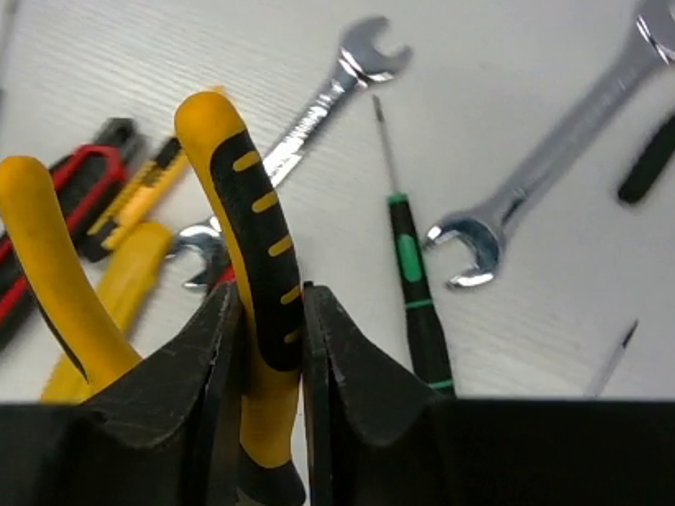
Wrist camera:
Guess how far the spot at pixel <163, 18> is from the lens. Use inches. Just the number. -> 12.0
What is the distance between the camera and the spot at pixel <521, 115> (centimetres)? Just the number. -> 30.6
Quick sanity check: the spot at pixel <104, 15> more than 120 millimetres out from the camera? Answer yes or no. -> Yes
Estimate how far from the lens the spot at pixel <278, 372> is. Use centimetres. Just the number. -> 13.4
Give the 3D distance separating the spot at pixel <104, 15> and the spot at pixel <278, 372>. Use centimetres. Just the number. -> 24.6
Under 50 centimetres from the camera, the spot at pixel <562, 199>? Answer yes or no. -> Yes
